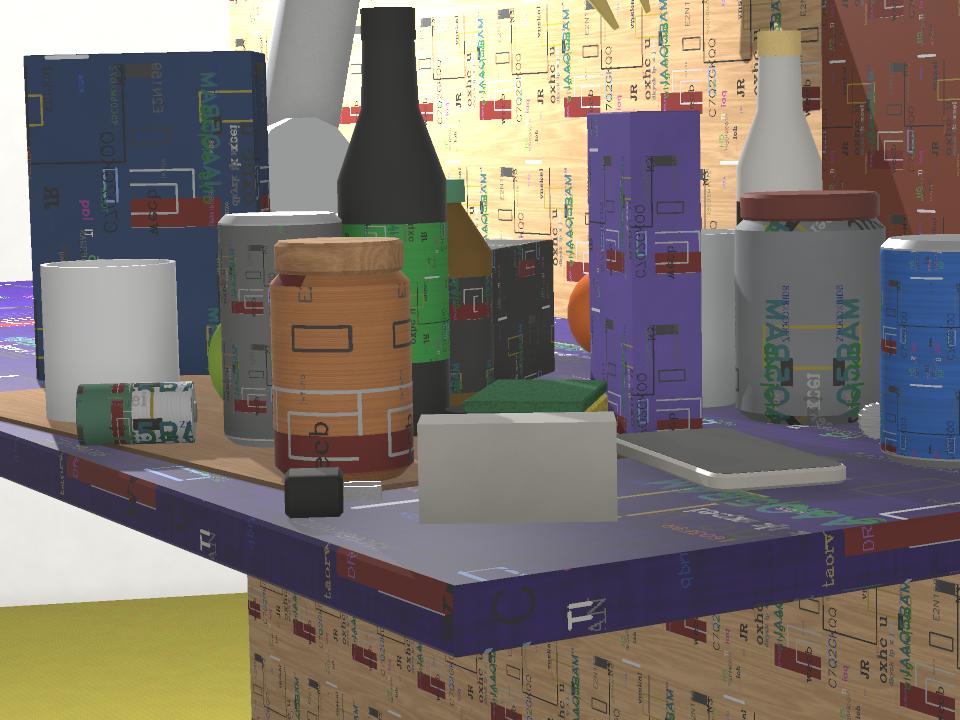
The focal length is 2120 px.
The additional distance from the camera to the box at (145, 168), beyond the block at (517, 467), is 55.2 cm.
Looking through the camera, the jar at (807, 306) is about 116.8 cm away.
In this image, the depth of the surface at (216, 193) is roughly 145.1 cm.
